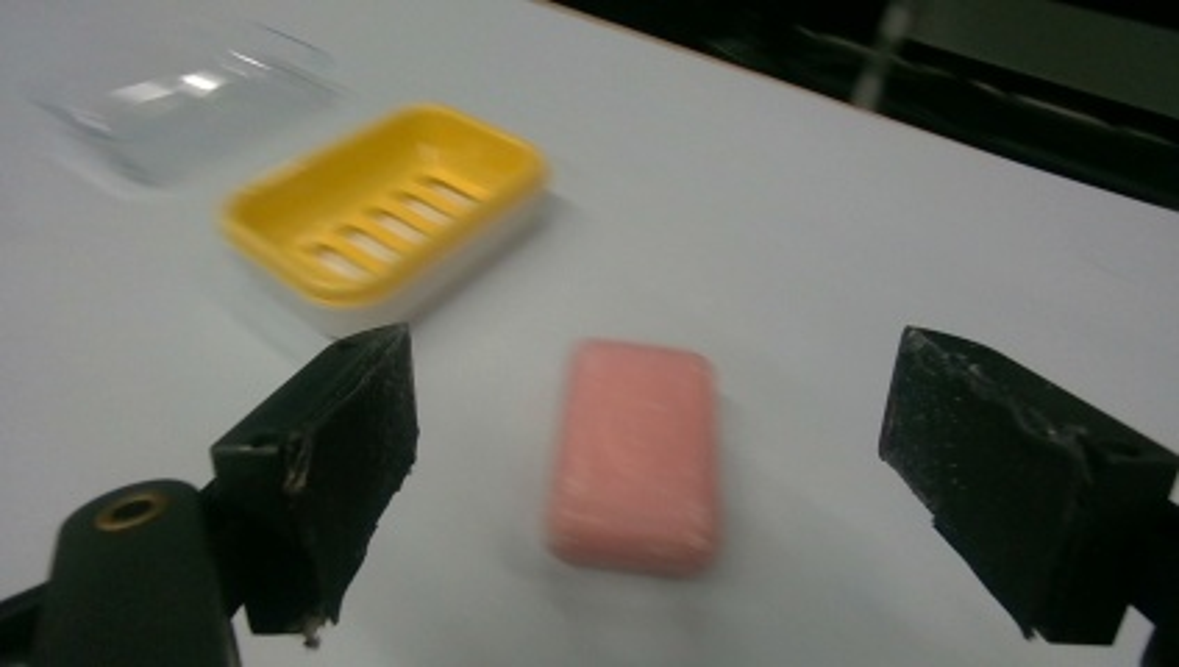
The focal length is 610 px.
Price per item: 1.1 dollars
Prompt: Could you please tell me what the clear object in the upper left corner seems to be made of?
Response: Clear plastic

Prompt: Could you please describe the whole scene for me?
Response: A gripper with two dark jaws is positioned over a white tabletop, with a pink bar resting between them. Behind it are a yellow and white slotted soap dish and a clear, see-through cover or container. The area beyond the table's edge is dark, and the picture is a little blurry.

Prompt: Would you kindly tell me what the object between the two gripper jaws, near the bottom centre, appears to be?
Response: A pink bar of soap

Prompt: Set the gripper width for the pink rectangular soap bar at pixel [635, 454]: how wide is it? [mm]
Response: 51

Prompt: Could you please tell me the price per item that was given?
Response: The price given is 1.1 dollars per item.

